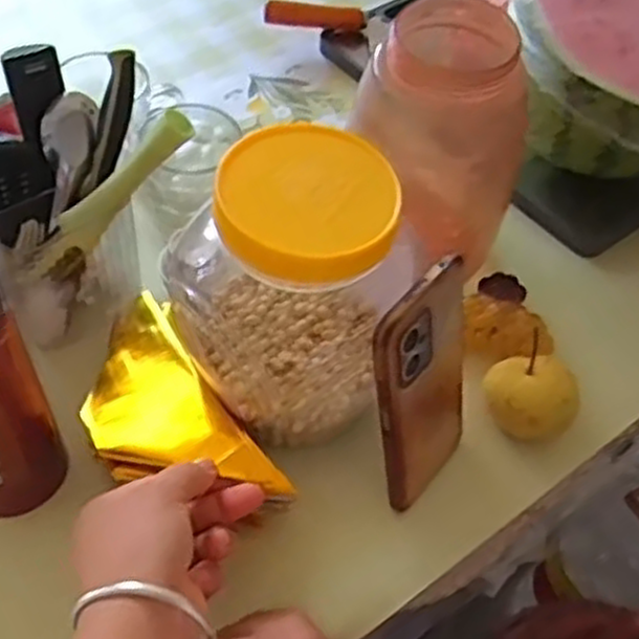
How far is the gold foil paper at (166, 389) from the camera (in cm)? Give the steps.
Opposite edges: (134, 300), (286, 502)
Actual size parallel to the image plane ~ 15.9 cm
Size in pixels = sqrt((286 - 134)**2 + (502 - 300)**2) = 253 px
Focal length ~ 800 px
Depth = focal length * actual size / size in pixels = 800 * 15.9 / 253 = 50.3 cm
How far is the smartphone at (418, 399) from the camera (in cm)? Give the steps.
Opposite edges: (458, 256), (398, 511)
Actual size parallel to the image plane ~ 15.0 cm
Size in pixels = sqrt((458 - 398)**2 + (511 - 256)**2) = 262 px
Depth = focal length * actual size / size in pixels = 800 * 15.0 / 262 = 45.8 cm
